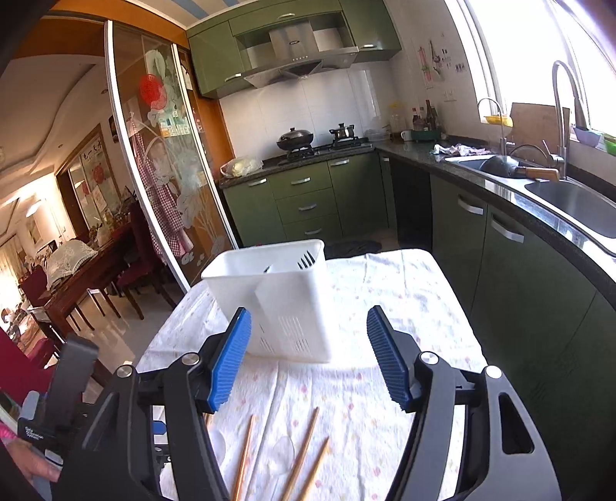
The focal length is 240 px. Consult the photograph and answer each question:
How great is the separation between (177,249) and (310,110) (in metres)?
1.725

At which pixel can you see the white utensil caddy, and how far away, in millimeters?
[285,301], 246 millimeters

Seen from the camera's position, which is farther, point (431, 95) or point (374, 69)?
point (374, 69)

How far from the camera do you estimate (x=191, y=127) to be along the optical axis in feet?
4.860

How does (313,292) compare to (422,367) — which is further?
(313,292)

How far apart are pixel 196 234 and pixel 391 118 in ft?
6.552

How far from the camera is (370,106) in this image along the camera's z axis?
1916 millimetres

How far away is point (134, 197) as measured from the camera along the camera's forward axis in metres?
2.230

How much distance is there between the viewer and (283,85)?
184.7cm

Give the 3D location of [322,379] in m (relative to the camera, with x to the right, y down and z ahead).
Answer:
(0.022, 0.160, 0.277)

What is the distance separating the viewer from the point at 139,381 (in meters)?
0.062

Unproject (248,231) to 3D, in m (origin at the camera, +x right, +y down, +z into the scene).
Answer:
(-0.505, -0.200, 2.025)

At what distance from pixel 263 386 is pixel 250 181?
68.17 inches

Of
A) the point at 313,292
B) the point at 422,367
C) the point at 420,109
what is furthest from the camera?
the point at 420,109

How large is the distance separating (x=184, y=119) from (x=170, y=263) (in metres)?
1.100

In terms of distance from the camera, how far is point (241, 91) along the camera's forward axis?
1873 mm

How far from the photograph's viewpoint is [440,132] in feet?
4.574

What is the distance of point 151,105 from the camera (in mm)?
1007
